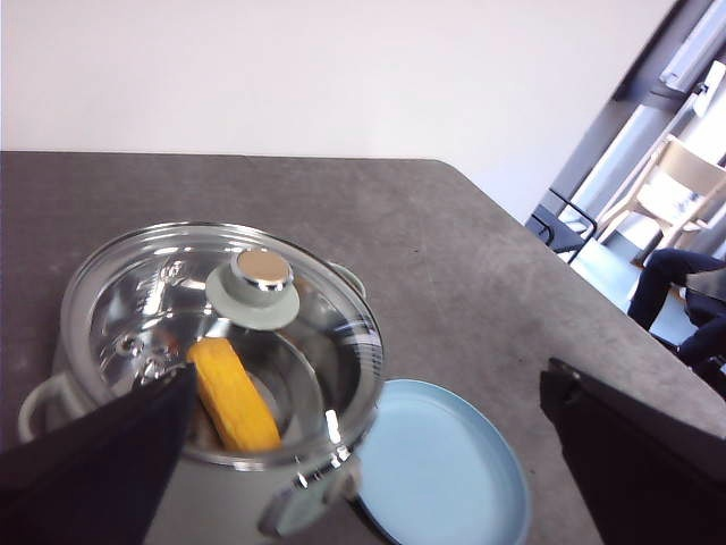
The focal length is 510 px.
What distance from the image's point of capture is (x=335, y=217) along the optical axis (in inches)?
33.17

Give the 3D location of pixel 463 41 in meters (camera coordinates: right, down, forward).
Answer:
(0.180, -0.453, 1.012)

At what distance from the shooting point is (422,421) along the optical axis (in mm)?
573

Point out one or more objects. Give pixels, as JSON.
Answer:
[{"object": "clear glass lid", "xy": [217, 329]}]

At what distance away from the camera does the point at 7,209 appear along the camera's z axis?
1.929 feet

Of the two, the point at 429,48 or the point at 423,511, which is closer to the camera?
the point at 423,511

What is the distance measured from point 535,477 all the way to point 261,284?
0.299 m

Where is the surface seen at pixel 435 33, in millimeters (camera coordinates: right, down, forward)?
(118, -443, 957)

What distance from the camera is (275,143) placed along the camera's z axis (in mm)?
916

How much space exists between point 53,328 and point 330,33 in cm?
60.0

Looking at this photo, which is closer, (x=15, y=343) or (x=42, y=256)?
(x=15, y=343)

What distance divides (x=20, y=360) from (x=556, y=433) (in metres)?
0.509

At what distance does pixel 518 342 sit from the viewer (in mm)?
771

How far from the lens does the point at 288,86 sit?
85.2cm

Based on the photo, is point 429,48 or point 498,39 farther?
point 498,39

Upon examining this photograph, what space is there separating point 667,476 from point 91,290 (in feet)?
1.287

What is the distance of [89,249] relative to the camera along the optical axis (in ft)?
1.925

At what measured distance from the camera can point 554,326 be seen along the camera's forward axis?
0.843m
